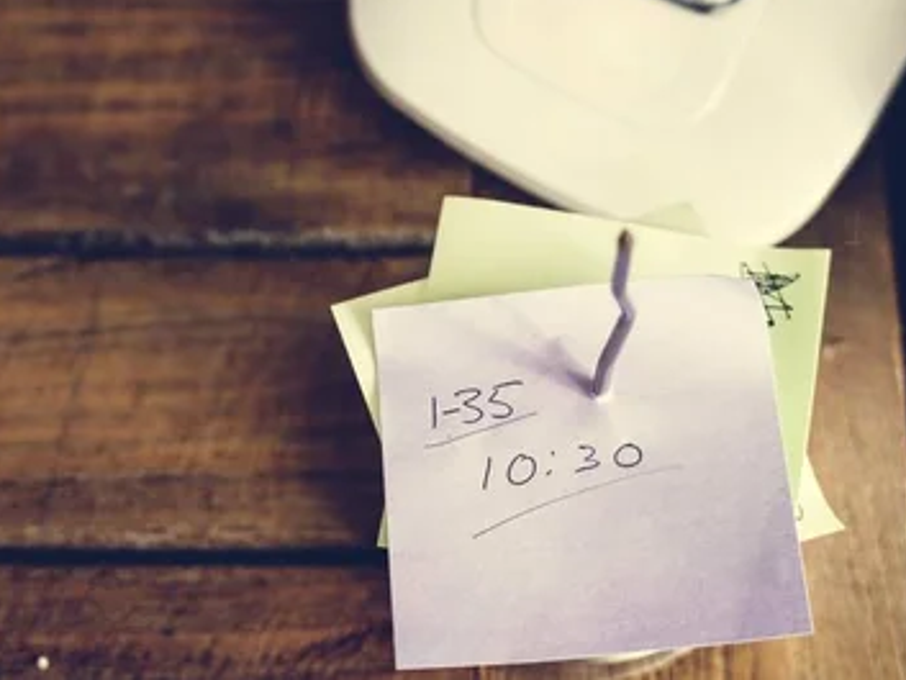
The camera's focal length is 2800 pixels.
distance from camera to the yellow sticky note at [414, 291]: 53.5 centimeters
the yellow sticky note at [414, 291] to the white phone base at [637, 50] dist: 6.7 centimeters
